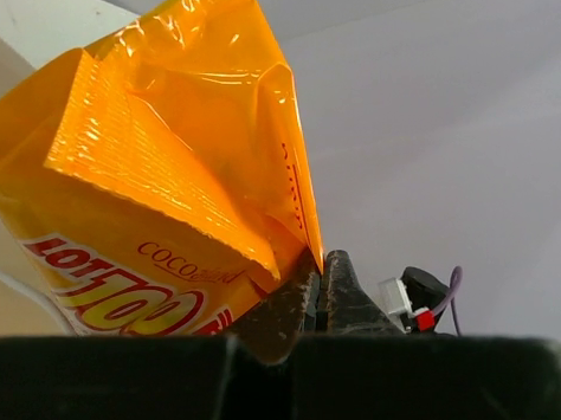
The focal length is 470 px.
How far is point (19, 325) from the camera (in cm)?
36.1
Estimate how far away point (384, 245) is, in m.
0.928
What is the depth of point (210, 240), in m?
0.116
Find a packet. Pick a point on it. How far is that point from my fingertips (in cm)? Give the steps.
Where the fingertips would meet: pixel (328, 259), depth: about 14.9 cm
Packet: pixel (142, 166), depth: about 10.8 cm
Forward = object depth - fingertip depth = 10.8 - 14.9 = -4.1 cm
Right of the fingertips: about -4.2 cm
Down from the fingertips: about -2.6 cm
Distance = sqrt(forward^2 + right^2 + down^2) = sqrt((-4.1)^2 + (-4.2)^2 + (-2.6)^2) = 6.4 cm
